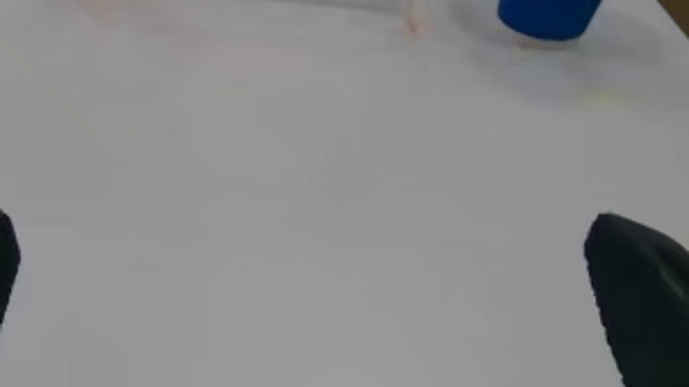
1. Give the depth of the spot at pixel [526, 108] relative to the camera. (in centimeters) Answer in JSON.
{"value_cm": 45.8}
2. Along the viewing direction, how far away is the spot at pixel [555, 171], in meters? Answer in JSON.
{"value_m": 0.411}
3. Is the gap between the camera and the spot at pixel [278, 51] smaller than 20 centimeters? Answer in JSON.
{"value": false}
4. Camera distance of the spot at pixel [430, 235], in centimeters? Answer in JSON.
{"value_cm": 35.3}
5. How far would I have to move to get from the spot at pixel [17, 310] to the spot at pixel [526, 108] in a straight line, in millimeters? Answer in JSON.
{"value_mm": 312}
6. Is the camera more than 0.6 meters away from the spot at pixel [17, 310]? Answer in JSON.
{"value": false}
